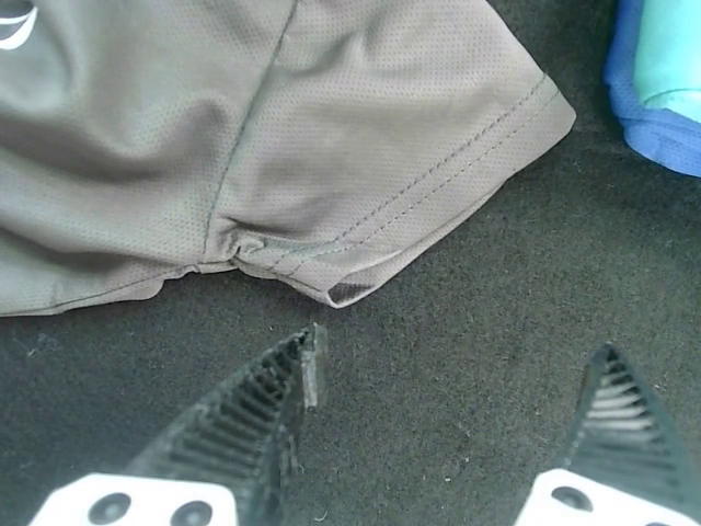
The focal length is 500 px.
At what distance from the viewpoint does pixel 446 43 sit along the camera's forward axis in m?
0.145

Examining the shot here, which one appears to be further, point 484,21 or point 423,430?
point 423,430

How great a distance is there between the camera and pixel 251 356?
0.587 ft

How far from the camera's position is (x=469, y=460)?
185 millimetres

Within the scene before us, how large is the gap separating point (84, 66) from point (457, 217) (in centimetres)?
12.2

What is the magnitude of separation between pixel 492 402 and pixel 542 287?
4.6 cm

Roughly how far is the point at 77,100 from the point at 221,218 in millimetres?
52

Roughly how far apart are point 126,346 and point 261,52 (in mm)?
111

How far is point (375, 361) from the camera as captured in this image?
18.0 cm

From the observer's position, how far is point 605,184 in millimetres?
175

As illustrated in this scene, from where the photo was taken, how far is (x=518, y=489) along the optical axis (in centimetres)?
18.7

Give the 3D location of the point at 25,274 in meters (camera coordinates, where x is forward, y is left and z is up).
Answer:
(0.170, 0.109, -0.006)

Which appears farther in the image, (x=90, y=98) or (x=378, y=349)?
(x=378, y=349)

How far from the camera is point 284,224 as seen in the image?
15.8 centimetres

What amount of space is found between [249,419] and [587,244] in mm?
137

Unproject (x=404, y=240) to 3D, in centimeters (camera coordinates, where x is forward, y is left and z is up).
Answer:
(16.0, -1.9, 0.5)

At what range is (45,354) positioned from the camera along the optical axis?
178 millimetres

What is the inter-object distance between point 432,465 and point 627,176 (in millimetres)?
125

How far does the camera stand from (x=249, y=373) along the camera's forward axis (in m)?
0.108

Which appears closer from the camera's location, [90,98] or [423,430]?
[90,98]

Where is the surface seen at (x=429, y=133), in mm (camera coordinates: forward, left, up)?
(153, -26, 38)
